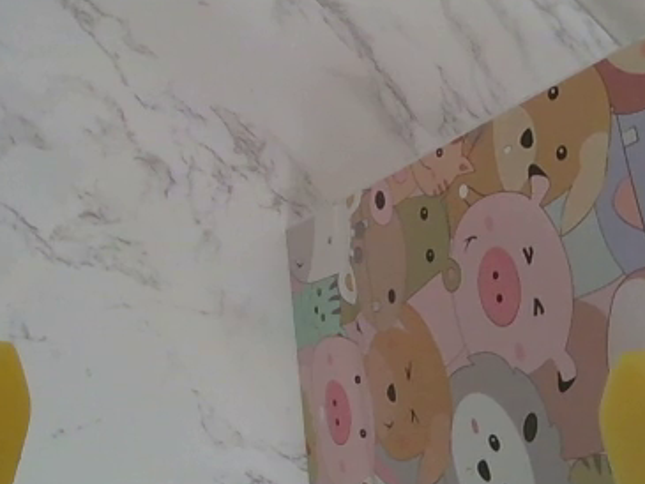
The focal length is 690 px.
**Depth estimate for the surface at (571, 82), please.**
about 0.218 m

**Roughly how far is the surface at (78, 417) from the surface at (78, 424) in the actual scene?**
about 0.003 m

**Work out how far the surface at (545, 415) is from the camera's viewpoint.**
about 0.226 m

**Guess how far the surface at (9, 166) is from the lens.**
about 0.313 m

